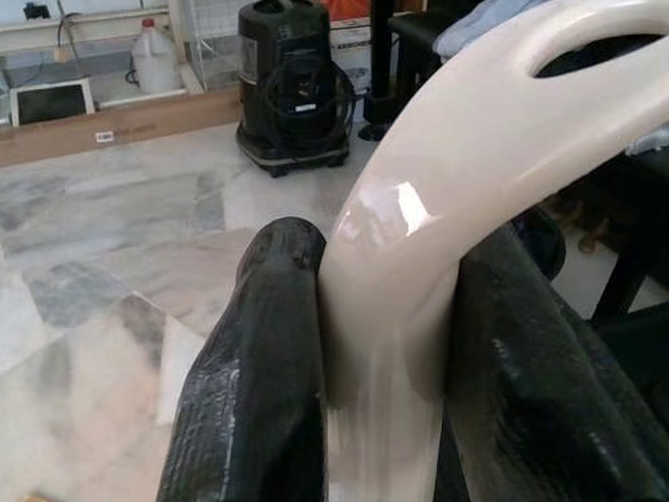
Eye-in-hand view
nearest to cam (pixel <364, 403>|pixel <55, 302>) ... pixel <364, 403>
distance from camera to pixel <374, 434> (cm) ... 9
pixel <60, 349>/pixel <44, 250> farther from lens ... pixel <44, 250>
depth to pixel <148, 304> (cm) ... 110
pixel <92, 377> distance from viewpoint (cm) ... 96
